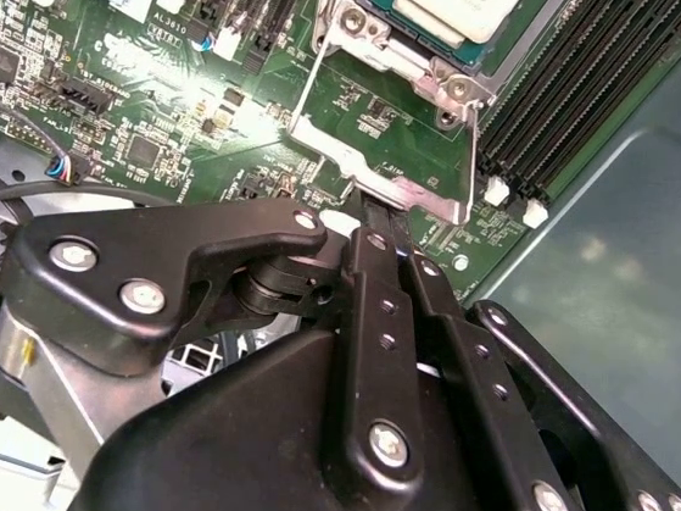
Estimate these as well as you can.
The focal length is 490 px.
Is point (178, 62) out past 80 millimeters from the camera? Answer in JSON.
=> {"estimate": true}
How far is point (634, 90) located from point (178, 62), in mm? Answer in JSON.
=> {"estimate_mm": 174}
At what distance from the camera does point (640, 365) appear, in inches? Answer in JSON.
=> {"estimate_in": 5.8}
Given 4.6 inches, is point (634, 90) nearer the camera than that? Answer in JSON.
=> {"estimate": false}
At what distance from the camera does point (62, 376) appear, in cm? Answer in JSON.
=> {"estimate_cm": 6.6}
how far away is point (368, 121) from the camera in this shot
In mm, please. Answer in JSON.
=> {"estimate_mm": 191}
